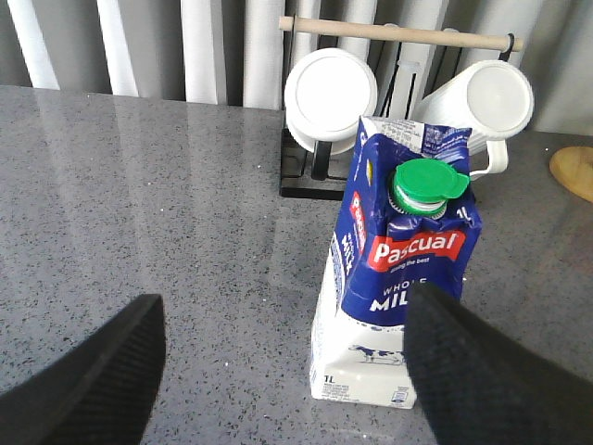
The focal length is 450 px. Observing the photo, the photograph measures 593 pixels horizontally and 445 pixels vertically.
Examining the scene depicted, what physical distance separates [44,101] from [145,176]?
23.0 cm

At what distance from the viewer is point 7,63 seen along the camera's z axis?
2.187 ft

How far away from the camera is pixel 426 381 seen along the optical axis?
0.098 m

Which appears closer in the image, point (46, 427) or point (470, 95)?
point (46, 427)

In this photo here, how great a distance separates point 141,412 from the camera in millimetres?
93

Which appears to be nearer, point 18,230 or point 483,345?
point 483,345

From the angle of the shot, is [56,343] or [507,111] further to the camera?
[507,111]

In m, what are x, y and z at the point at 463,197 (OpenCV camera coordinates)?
(0.084, -0.002, 0.231)

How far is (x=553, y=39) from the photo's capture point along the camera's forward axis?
632 mm

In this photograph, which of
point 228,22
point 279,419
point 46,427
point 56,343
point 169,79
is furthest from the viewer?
point 169,79

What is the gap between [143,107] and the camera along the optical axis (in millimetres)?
643

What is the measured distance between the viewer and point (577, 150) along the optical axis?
2.119ft

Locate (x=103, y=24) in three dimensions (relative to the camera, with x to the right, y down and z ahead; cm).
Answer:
(-25.4, -23.2, 60.0)

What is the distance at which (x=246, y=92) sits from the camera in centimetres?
66.8

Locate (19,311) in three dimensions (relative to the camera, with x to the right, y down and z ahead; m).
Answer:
(-0.226, 0.089, 0.373)

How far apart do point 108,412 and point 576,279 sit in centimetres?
49.6

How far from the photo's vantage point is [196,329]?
37.5 cm

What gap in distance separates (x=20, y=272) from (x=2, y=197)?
0.117 meters

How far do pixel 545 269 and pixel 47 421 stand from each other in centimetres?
50.0

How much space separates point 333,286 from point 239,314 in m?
0.120

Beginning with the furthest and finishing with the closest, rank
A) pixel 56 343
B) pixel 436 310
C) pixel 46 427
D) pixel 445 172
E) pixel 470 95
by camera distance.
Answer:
1. pixel 470 95
2. pixel 56 343
3. pixel 445 172
4. pixel 436 310
5. pixel 46 427

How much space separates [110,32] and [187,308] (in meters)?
0.409

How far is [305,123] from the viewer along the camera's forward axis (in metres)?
0.419
